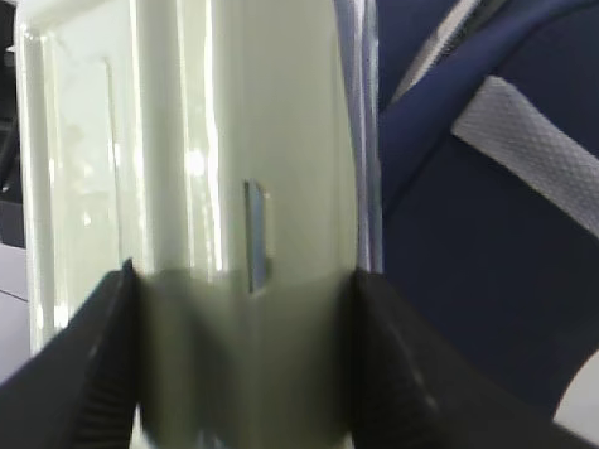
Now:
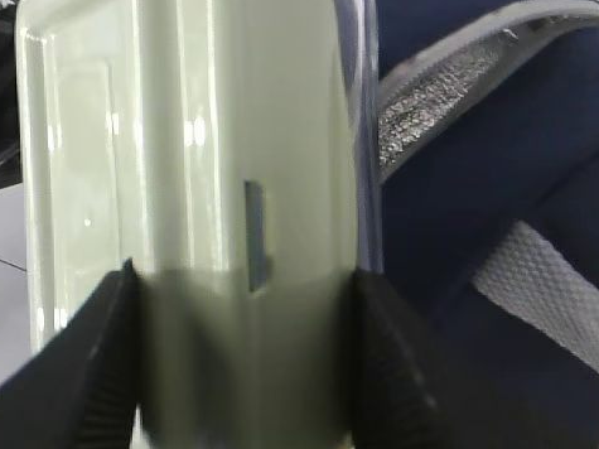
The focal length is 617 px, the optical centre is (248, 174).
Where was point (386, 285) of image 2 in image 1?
on the gripper
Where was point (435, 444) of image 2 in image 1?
on the gripper
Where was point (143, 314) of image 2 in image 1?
on the gripper
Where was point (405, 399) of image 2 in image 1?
on the gripper
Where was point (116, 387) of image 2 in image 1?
on the gripper
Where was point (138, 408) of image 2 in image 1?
on the gripper
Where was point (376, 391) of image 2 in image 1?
on the gripper
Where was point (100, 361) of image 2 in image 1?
on the gripper
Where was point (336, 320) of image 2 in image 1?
on the gripper
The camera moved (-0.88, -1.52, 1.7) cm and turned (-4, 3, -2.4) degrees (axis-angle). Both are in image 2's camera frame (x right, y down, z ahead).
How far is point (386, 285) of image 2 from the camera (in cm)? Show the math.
Same point in image 1: it moves with the camera, so can't triangulate
Estimated depth ~ 10.6 cm
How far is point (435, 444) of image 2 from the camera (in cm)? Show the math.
Same point in image 1: it moves with the camera, so can't triangulate
Estimated depth ~ 6.7 cm
